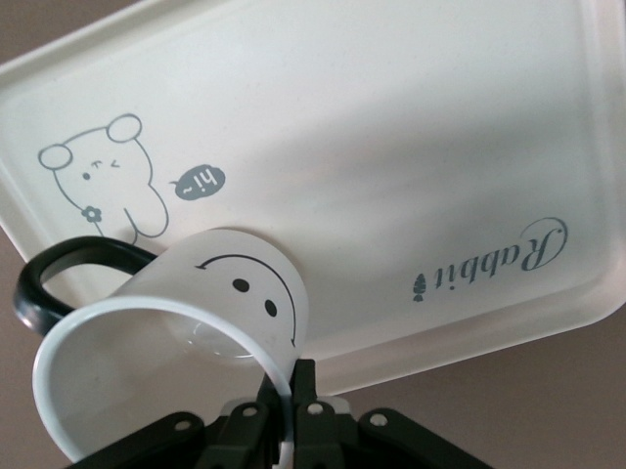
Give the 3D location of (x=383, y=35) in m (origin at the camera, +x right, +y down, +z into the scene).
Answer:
(0.031, -0.092, 0.171)

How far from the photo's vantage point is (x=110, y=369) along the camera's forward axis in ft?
0.55

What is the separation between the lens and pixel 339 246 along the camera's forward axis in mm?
206

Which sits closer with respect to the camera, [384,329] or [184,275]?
[184,275]

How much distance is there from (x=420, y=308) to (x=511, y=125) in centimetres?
10.7

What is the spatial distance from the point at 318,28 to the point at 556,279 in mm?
181

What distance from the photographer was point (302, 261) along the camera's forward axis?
0.686 feet

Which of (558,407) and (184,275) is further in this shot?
(558,407)

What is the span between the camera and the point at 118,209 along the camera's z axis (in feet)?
0.66

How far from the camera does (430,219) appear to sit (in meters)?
0.20

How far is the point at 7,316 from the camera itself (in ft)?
0.75

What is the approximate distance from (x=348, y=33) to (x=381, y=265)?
0.12 metres

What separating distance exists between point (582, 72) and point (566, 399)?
0.19m

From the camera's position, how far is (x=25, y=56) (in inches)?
6.86

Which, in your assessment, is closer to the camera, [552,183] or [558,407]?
[552,183]

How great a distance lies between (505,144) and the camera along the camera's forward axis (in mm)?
185

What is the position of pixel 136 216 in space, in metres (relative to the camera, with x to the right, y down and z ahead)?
(-0.097, -0.012, 0.203)

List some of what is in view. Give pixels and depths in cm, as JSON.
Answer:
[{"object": "cup", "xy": [226, 294], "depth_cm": 13.7}, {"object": "tray", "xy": [391, 147], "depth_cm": 18.7}]
